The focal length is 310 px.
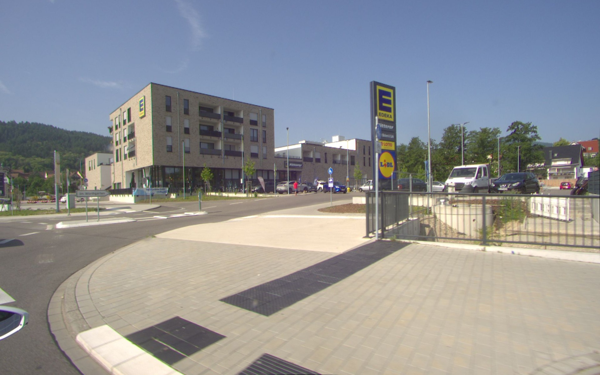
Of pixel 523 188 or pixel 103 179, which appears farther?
pixel 103 179

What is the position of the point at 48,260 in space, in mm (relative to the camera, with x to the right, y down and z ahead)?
(-6101, 1565, 7428)

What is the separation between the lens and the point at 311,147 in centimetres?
7133

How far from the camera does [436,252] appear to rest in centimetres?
704

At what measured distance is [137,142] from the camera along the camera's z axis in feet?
172

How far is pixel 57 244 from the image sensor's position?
989 centimetres

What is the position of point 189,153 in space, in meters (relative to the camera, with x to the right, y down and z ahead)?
(-18.38, -6.36, 51.04)

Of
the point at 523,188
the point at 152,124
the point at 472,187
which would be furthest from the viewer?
the point at 152,124

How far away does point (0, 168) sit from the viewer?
4157 centimetres

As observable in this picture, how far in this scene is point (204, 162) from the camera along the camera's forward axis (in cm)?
5290

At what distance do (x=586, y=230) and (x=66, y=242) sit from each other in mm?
19937

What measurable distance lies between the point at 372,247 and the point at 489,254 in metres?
2.58

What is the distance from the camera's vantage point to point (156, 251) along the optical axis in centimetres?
754

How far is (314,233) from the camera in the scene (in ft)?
34.1

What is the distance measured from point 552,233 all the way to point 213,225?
14710 mm

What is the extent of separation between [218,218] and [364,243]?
509 inches

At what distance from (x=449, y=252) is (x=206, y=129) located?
2297 inches

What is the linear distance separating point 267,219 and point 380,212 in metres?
7.44

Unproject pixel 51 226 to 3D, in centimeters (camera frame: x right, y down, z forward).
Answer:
(-1407, 180, 1731)

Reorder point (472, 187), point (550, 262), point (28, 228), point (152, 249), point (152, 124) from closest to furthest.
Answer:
point (550, 262), point (152, 249), point (28, 228), point (472, 187), point (152, 124)

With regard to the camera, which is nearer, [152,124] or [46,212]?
[46,212]

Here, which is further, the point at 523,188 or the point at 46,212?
the point at 46,212

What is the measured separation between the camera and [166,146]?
159 feet
